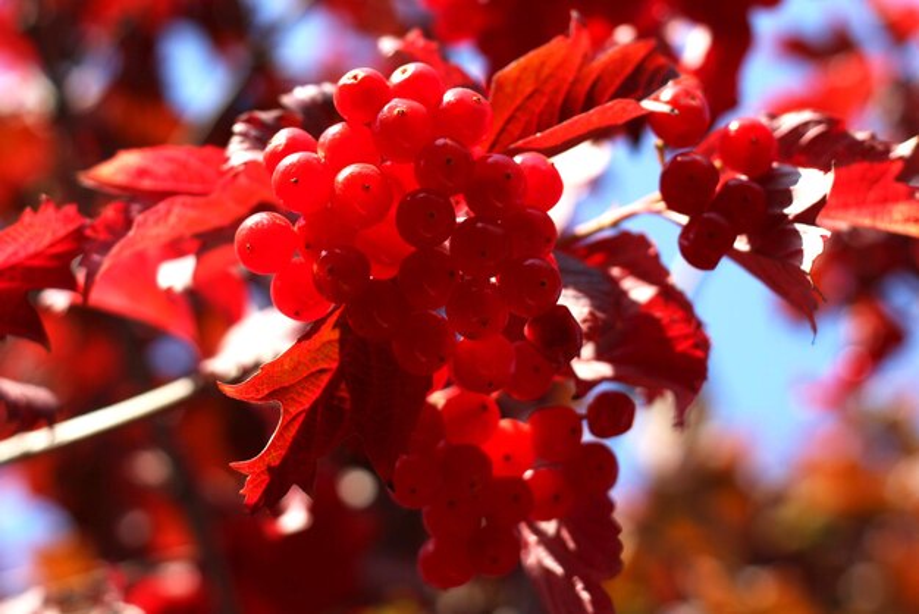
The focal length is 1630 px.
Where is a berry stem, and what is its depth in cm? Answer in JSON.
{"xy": [614, 218], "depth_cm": 26.1}
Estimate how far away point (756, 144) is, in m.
0.240
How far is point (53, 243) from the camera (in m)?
0.249
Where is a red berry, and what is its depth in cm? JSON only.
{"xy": [680, 113], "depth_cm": 24.1}
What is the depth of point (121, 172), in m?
0.259
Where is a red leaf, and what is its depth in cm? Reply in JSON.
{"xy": [297, 414], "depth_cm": 22.5}
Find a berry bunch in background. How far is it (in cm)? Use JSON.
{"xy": [419, 234], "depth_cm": 21.5}
